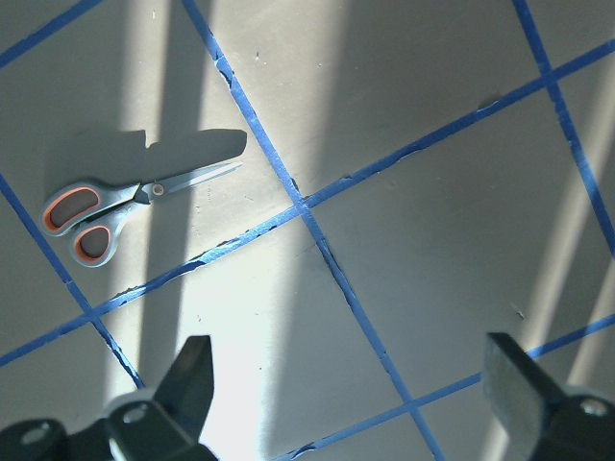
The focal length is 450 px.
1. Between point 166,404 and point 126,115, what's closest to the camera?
Point 166,404.
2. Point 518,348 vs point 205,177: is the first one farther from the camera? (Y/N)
N.
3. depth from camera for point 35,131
39.9 cm.
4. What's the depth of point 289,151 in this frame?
39.7 cm.
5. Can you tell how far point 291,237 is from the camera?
41.5 cm.
